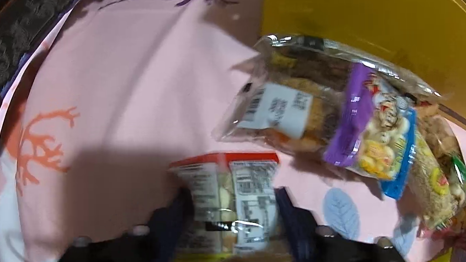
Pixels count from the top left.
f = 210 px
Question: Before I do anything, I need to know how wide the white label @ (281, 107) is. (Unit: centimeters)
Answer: 3.7 centimetres

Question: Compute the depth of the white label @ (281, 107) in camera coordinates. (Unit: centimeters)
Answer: 11.9 centimetres

